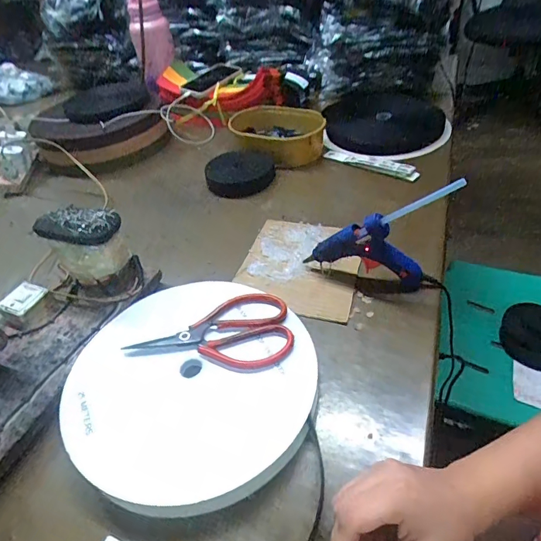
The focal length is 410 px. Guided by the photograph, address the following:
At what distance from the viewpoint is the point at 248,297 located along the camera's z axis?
0.484 metres

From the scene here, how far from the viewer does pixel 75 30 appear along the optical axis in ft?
3.197

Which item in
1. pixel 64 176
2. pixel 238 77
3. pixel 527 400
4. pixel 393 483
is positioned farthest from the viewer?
pixel 238 77

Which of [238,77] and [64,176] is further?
[238,77]

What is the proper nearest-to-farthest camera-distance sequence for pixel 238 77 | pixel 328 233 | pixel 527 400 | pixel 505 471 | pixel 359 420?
1. pixel 505 471
2. pixel 359 420
3. pixel 328 233
4. pixel 527 400
5. pixel 238 77

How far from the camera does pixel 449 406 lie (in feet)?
2.166

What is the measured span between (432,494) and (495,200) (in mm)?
1563

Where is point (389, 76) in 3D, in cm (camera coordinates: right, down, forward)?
(26.5, -43.2, 92.0)

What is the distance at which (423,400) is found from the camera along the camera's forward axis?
0.407 metres

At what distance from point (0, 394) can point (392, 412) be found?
0.393 meters

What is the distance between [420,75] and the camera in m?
0.933

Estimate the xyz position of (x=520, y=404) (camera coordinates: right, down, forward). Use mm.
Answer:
(417, 223, 689)

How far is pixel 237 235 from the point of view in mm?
621

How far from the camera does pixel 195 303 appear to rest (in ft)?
1.596

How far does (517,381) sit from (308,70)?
0.769 m

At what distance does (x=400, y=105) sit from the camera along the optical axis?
3.190 feet

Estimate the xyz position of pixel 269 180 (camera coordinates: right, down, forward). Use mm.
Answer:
(-2, -157, 724)

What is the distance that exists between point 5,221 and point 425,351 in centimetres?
70.3

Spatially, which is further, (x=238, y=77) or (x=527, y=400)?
(x=238, y=77)

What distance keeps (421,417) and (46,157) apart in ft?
2.655

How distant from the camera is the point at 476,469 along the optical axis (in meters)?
0.321

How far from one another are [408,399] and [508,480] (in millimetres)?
114

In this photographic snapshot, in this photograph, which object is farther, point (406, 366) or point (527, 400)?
point (527, 400)
